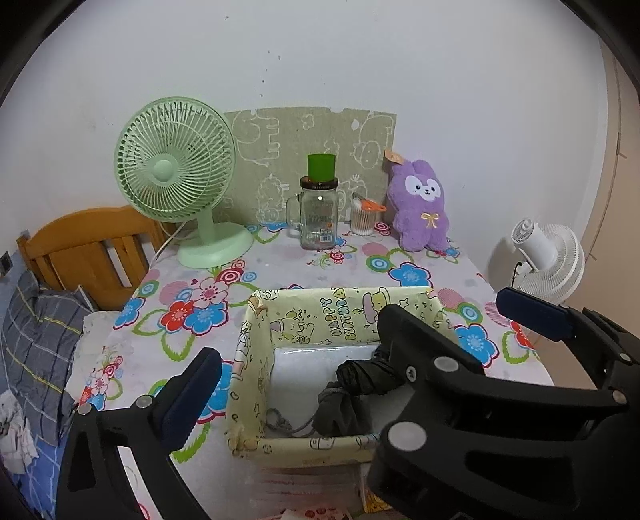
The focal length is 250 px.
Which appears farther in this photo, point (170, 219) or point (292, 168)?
point (292, 168)

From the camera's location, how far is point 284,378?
26.2 cm

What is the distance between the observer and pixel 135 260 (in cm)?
57.6

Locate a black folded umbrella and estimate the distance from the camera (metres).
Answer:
(360,374), 0.212 metres

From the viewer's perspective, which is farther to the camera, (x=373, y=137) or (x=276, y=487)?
(x=373, y=137)

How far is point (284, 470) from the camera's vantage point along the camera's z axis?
6.65 inches

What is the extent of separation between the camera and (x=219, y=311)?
35.6 centimetres

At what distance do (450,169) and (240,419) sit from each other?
26.76 inches

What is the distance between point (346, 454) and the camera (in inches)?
5.33

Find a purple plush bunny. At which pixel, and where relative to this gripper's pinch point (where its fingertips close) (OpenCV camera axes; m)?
[422, 204], offset (0.212, -0.193, 0.343)

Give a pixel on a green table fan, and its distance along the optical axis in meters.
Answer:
(176,168), 0.285 meters

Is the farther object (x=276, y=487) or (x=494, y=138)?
(x=494, y=138)

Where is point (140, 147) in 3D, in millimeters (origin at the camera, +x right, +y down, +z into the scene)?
(-269, -195, 249)

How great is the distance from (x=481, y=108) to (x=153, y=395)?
0.89 m

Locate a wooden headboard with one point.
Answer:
(92,248)

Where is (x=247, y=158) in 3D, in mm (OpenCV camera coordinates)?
(-171, -277, 497)

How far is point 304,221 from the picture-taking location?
0.46 m

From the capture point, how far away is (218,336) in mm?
317

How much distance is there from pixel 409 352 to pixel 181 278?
0.45 m

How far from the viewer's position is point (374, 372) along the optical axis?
0.22 m

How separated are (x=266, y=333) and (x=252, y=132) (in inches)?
17.52
